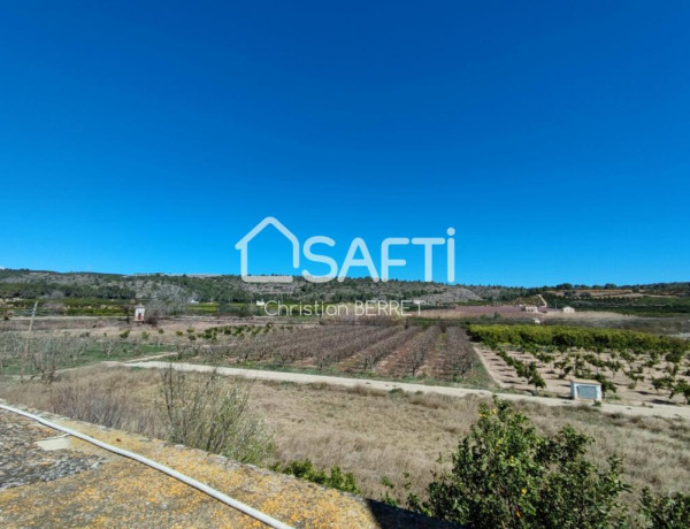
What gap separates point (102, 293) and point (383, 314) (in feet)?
219

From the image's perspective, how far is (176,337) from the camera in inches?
1405

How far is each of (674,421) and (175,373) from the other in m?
16.6

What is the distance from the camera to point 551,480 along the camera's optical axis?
114 inches

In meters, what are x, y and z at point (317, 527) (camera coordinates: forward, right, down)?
(1.88, -0.15, 1.43)

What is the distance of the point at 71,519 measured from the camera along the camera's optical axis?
1911 millimetres

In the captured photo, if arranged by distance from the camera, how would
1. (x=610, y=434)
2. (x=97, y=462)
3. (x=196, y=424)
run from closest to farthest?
(x=97, y=462) → (x=196, y=424) → (x=610, y=434)

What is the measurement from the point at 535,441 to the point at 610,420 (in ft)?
42.3

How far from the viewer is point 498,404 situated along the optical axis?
12.0 ft

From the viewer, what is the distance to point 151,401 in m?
10.5

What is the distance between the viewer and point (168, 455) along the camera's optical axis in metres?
2.78

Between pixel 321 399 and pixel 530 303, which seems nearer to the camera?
pixel 321 399

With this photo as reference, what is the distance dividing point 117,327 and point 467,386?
42.9 metres

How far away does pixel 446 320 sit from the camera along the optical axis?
5403 centimetres

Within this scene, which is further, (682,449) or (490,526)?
(682,449)

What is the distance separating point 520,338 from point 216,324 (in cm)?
3886

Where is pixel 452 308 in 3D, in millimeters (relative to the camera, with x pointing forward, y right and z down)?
(65000, 20167, 8304)

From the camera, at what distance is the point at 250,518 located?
1.94 meters

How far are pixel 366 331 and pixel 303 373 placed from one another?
2389 centimetres

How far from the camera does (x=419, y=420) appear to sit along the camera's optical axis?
11758 mm

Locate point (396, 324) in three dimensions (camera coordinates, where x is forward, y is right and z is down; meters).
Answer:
(52.34, 7.73, 9.12)

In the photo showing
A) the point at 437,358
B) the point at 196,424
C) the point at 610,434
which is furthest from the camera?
the point at 437,358

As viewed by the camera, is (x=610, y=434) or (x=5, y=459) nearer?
(x=5, y=459)
